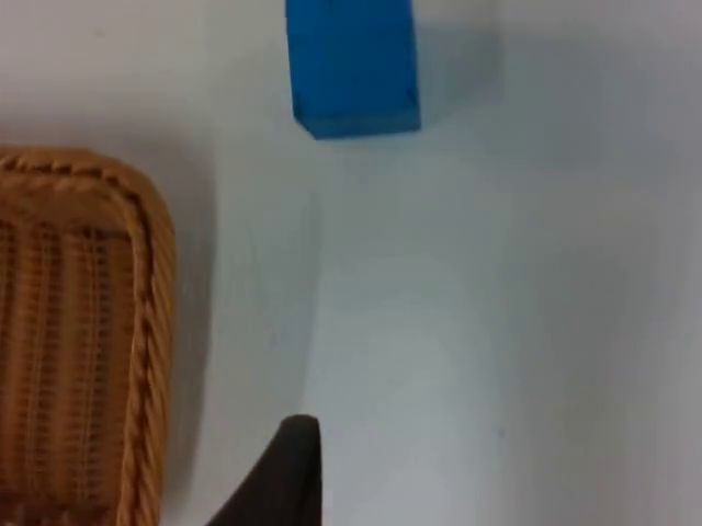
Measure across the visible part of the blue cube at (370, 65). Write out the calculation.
True size: about 5.0 cm
Endpoints: (290, 71), (416, 62)
Size in the image = sqrt((416 - 290)^2 + (71 - 62)^2) = 126 px
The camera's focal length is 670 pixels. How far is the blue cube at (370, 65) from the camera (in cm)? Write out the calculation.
Distance from the camera = focal length * true size / size in the image = 670 * 5.0 / 126 = 26.6 cm
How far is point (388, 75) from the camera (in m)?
0.260
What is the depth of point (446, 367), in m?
0.305
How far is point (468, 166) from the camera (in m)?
0.304
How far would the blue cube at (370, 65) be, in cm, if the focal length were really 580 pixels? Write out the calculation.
Distance from the camera = focal length * true size / size in the image = 580 * 5.0 / 126 = 23.0 cm
